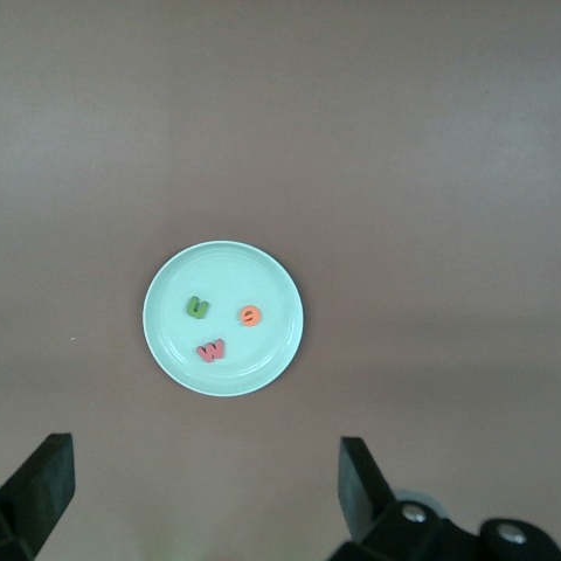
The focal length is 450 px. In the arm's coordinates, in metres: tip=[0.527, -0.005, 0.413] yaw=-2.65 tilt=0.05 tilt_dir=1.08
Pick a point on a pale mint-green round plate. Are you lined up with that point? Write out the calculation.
Pale mint-green round plate: at (233, 275)
Where the gripper would land: (242, 282)
Error right in the image ≈ -0.012 m
Error up in the image ≈ 0.010 m
Image right, in the arm's axes = (cos(yaw), sin(yaw)) = (cos(-2.65), sin(-2.65)) = (-0.882, -0.472)
Image up, in the arm's axes = (-sin(yaw), cos(yaw)) = (0.472, -0.882)
Move = error right · image right + error up · image up = -0.012 · (-0.882, -0.472) + 0.010 · (0.472, -0.882) = (0.015, -0.003) m
Goal = tip + move = (0.527, -0.005) + (0.015, -0.003) = (0.542, -0.008) m
Distance to move = √(0.015² + (-0.003)²) = 0.015 m
Lined up (within 0.02 m)? 0.015 < 0.02, so yes
